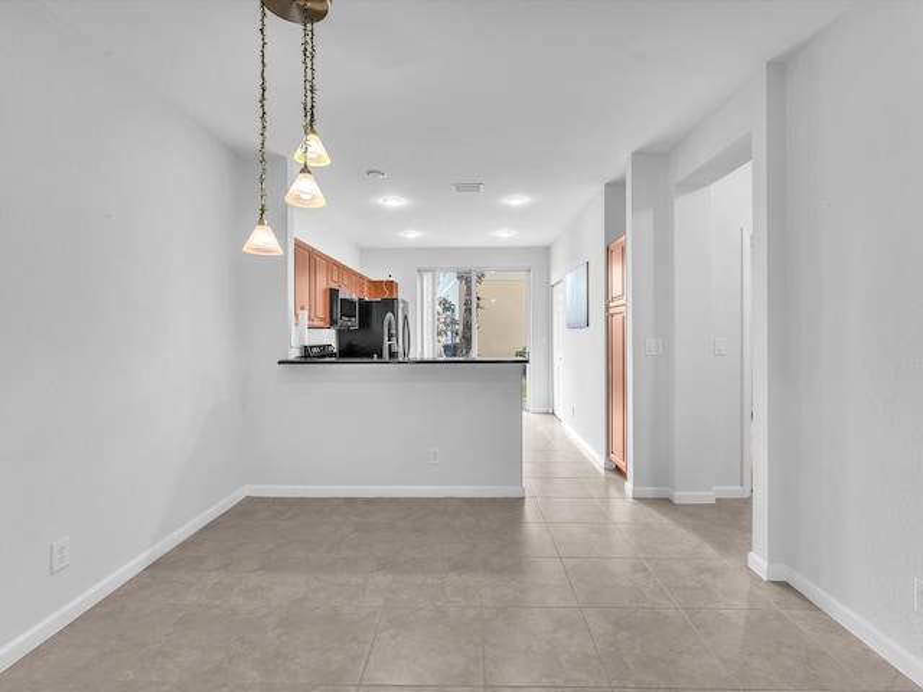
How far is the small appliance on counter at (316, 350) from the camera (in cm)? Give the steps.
Edge pixels: (301, 351), (336, 351)
Physical size ≈ 29.3 cm
Size in the image = 336 - 301 = 35 px
Focal length ≈ 500 px
Distance = focal length · physical size / size in the image = 500 · 29.3 / 35 = 418.6 cm
